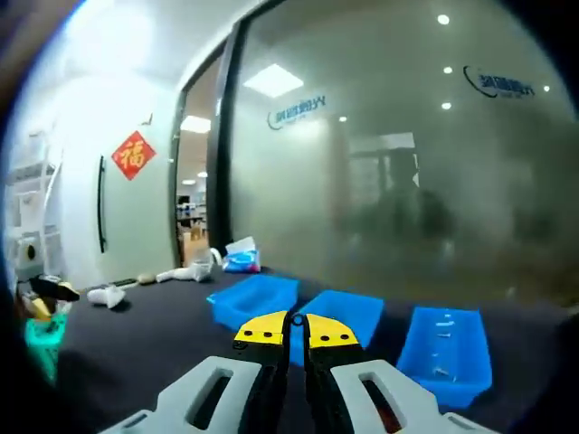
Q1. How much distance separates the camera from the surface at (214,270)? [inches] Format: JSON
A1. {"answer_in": 24.5}

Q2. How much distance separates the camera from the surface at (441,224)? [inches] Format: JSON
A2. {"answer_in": 12.7}

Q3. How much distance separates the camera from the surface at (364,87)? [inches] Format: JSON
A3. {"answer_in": 15.2}

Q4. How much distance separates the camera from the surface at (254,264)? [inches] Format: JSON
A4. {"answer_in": 23.4}

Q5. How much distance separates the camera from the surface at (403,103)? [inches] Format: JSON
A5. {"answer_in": 13.2}

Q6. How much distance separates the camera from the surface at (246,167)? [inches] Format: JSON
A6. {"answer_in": 28.3}

